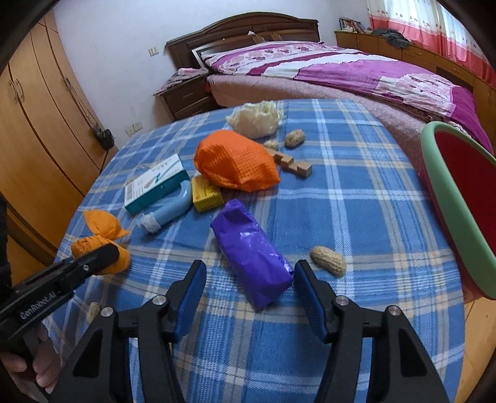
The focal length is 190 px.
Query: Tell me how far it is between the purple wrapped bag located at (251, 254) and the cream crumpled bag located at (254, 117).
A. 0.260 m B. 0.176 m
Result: B
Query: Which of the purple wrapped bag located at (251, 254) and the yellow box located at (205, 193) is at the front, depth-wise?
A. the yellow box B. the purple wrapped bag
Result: B
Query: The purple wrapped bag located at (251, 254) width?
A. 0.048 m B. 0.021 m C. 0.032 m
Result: C
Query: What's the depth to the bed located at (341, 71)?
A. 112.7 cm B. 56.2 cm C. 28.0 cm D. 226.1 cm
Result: B
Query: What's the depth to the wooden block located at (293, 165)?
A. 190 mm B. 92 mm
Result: A
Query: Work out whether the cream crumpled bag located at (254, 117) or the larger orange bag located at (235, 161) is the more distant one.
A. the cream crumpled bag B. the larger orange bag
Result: A
